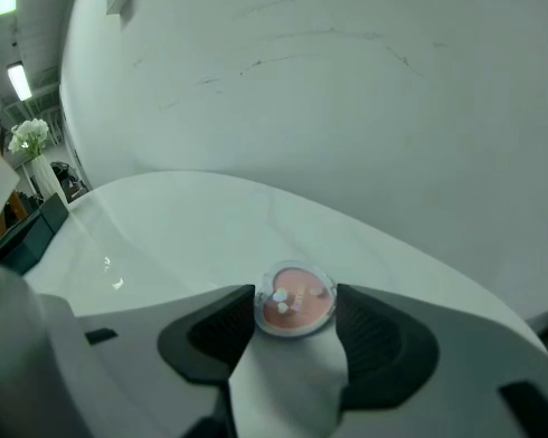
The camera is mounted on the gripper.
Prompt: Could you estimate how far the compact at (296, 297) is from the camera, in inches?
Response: The camera is 4.3 in from the compact at (296, 297).

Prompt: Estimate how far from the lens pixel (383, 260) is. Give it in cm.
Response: It's roughly 12.5 cm from the lens.

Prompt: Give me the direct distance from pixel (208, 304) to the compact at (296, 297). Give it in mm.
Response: I get 59 mm.

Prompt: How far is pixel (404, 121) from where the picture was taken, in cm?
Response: 14.1 cm from the camera.

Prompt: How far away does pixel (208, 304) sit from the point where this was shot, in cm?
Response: Around 7.3 cm.

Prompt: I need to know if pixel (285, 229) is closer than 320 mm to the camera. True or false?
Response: true

